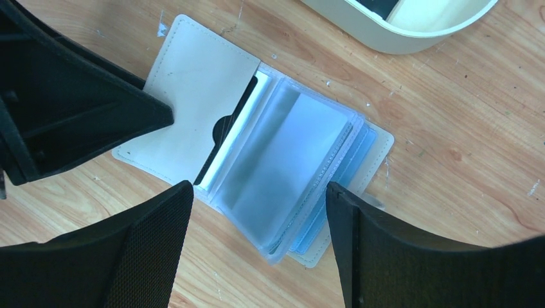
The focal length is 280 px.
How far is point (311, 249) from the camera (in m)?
0.19
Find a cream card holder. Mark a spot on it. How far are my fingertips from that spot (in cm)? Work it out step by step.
Where the fingertips would meet: pixel (258, 188), depth ~ 14.9 cm
Cream card holder: pixel (261, 140), depth ~ 17.6 cm
Forward = object depth - fingertip depth = 17.6 - 14.9 = 2.7 cm
Right of the fingertips ~ 0.1 cm
Down from the fingertips ~ -2.7 cm
Total distance = sqrt(forward**2 + right**2 + down**2) = sqrt(2.7**2 + 0.1**2 + (-2.7)**2) = 3.8 cm
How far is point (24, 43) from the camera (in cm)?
11.4
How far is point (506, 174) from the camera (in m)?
0.17
